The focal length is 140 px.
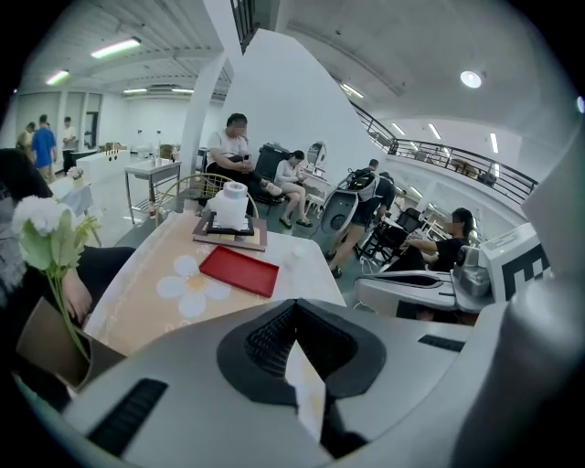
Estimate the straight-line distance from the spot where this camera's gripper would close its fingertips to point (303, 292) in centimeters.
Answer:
27.8

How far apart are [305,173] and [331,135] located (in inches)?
50.11

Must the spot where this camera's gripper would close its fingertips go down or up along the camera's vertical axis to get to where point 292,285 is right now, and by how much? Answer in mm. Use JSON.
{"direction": "down", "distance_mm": 97}

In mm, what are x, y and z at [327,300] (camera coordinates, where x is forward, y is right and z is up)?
(364, 98, -194)

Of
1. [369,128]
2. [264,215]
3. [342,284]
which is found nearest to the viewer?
[342,284]

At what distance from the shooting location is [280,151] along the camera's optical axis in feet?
7.112

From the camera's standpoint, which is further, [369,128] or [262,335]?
[369,128]

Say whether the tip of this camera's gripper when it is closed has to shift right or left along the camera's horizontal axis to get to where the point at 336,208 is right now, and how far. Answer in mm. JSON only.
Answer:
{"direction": "right", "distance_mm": 418}

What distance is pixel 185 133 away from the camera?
1475 mm

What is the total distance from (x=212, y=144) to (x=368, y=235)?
2595 millimetres

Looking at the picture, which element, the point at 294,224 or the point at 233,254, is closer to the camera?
the point at 233,254

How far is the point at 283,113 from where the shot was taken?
2.333 meters

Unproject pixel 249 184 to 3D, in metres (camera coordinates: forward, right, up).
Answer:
(1.463, -0.486, 0.545)

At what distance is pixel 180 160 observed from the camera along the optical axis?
5.377 feet

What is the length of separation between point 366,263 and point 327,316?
2280 mm

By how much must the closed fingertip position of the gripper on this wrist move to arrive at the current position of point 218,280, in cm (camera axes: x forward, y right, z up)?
(19.5, -19.1, -6.4)

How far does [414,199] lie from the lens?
356.6 cm

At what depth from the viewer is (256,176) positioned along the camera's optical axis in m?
1.465

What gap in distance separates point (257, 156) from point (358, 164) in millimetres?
2654

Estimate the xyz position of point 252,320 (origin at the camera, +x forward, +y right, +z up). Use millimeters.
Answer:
(72, -24, -53)

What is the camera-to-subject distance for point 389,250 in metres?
2.380

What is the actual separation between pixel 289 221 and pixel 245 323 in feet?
6.603

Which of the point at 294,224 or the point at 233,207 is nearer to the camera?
the point at 233,207

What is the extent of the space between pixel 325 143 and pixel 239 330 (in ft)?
11.956

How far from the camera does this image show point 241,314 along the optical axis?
0.260ft

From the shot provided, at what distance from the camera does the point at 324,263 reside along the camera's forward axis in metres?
0.505

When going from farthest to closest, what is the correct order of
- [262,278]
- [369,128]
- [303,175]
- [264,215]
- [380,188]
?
[369,128]
[303,175]
[264,215]
[380,188]
[262,278]
